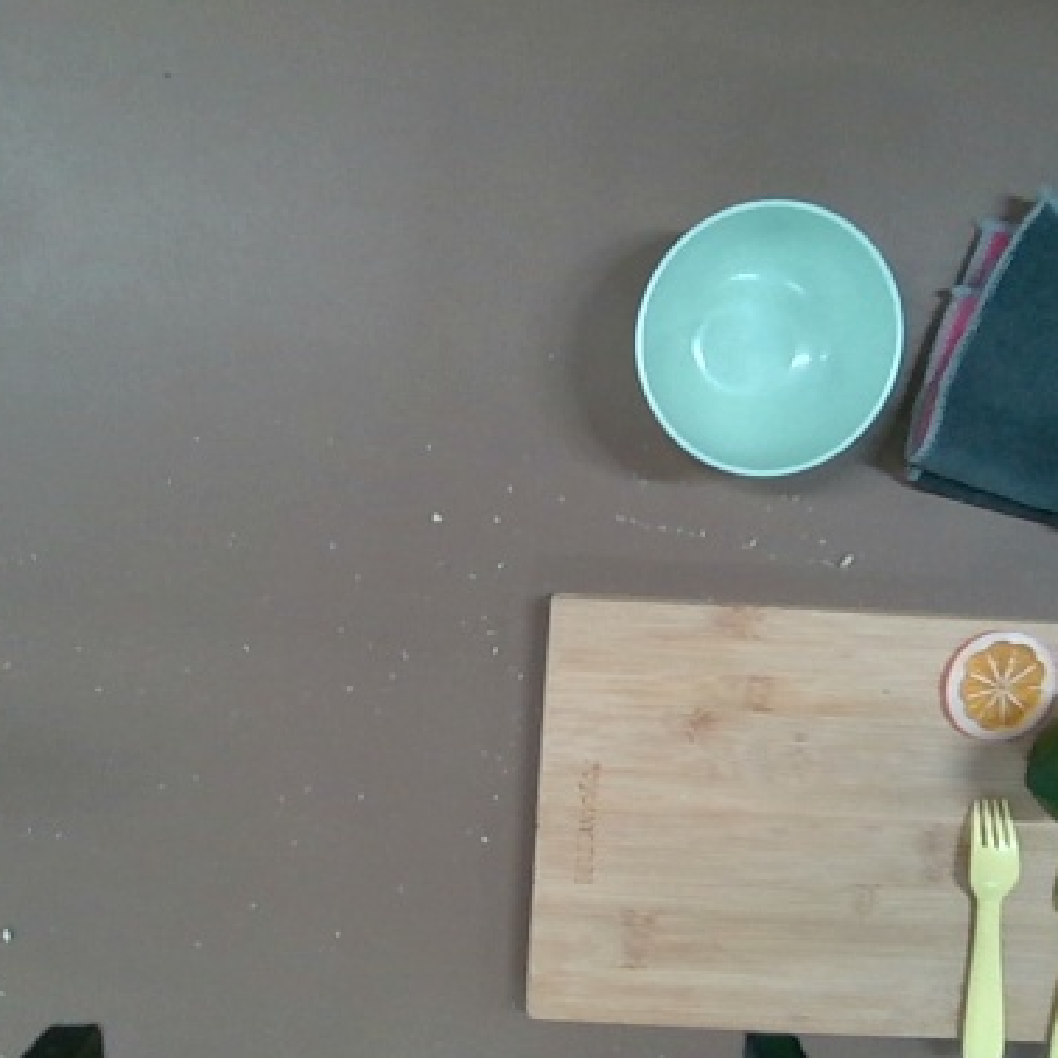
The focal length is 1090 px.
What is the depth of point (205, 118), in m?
0.516
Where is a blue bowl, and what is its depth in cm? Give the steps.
Position in the image: (768, 326)
Endpoints: (769, 200), (769, 474)
Size in the image = 474 - 200 = 274 px
Real size: about 12.0 cm
Distance = focal length * real size / size in the image = 1090 * 12.0 / 274 = 47.7 cm
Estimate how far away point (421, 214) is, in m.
0.524
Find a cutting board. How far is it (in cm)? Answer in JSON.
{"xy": [757, 793], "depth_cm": 56.9}
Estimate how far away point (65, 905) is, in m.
0.607
